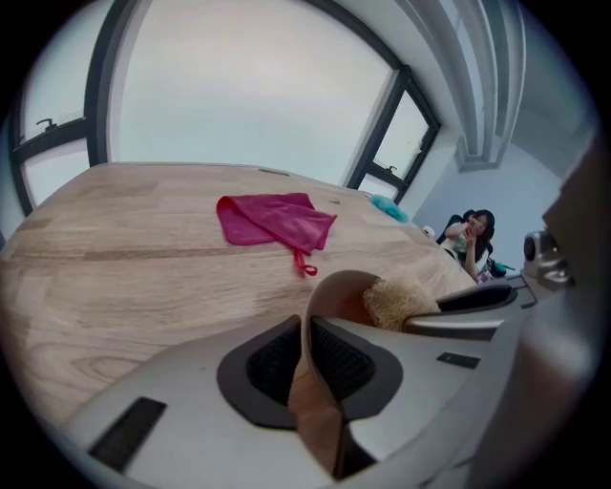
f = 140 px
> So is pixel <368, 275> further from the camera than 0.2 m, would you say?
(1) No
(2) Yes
1
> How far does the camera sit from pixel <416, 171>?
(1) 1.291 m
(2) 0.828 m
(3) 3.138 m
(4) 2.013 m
1
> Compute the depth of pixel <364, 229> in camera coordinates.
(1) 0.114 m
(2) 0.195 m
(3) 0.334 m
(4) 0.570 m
3
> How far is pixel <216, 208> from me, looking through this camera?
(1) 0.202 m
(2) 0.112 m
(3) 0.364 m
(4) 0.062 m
1
